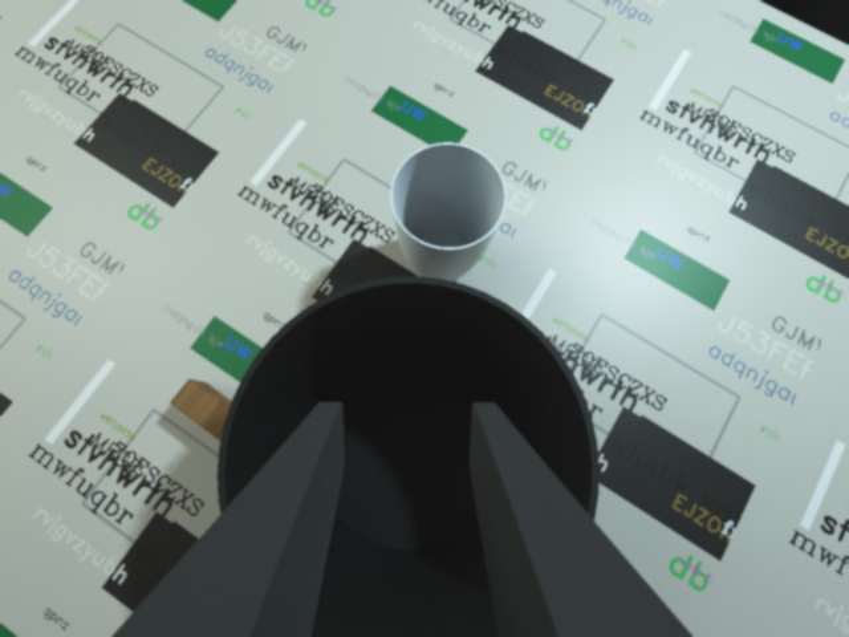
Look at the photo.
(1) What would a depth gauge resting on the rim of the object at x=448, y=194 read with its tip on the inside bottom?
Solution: About 0.11m.
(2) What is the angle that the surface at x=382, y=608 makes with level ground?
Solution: About 87°.
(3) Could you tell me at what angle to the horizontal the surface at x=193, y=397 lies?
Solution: About 0°.
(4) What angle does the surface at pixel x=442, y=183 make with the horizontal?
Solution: About 86°.
